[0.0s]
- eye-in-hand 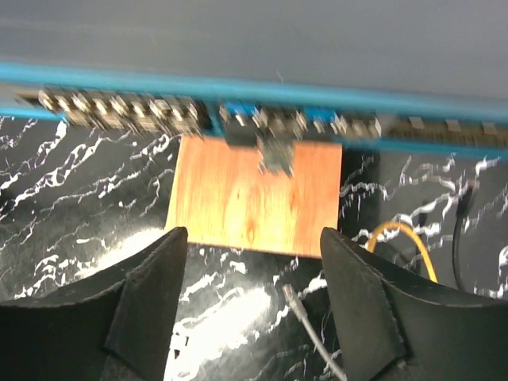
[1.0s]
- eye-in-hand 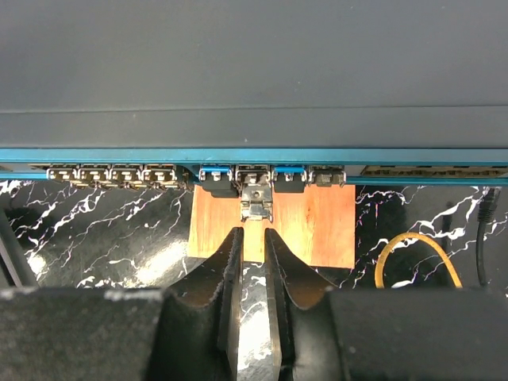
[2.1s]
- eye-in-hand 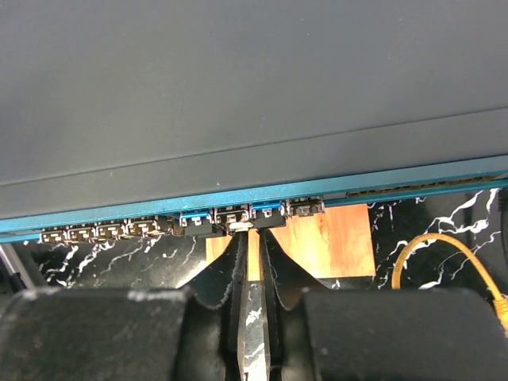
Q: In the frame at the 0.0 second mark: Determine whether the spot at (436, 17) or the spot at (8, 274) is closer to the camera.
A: The spot at (436, 17) is in front.
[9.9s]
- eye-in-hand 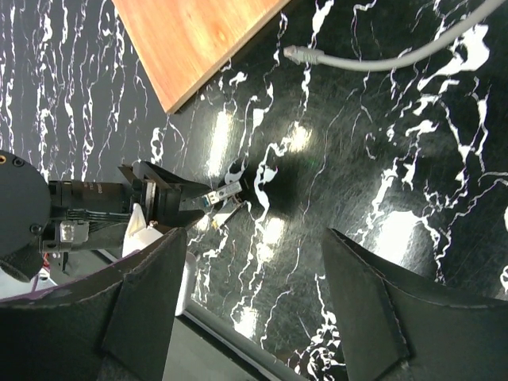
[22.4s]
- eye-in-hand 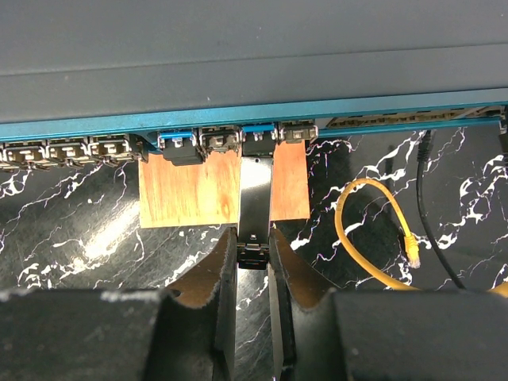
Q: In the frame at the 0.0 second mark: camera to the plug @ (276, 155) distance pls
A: Its depth is about 126 millimeters.
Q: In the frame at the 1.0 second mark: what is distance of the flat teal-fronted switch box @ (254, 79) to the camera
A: 120 millimeters from the camera.
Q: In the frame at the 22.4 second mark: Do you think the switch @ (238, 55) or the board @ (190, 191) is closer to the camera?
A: The closer one is the switch.
